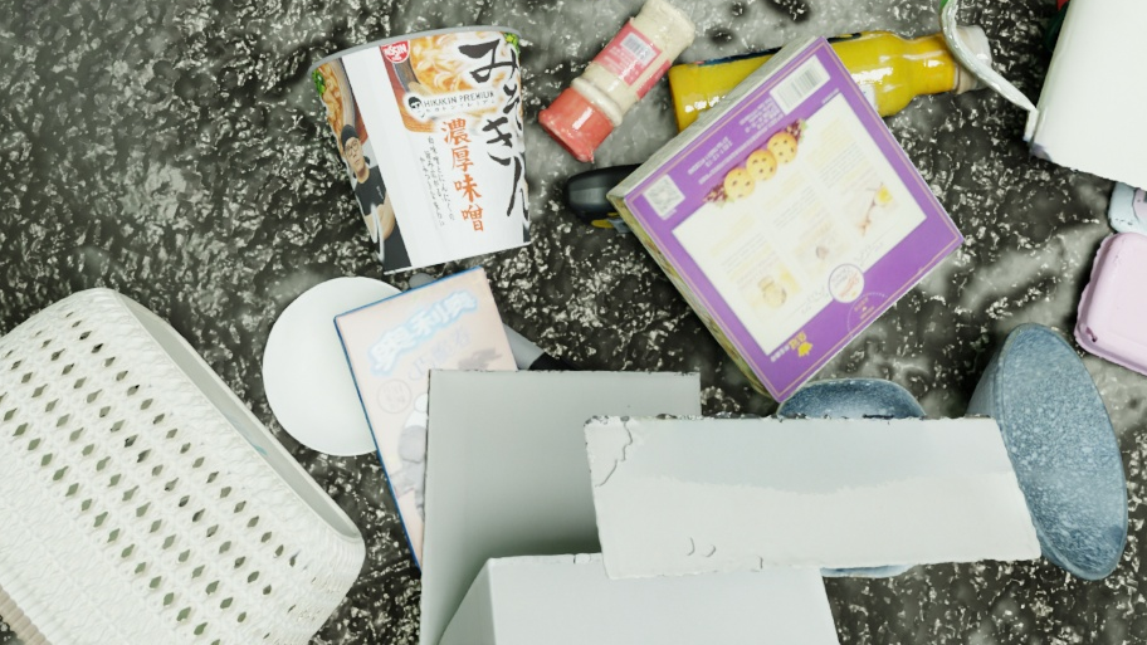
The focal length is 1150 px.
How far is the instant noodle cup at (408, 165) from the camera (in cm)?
66.8
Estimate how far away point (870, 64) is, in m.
0.662
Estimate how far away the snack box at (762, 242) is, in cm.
63.8
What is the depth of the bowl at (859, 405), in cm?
64.9
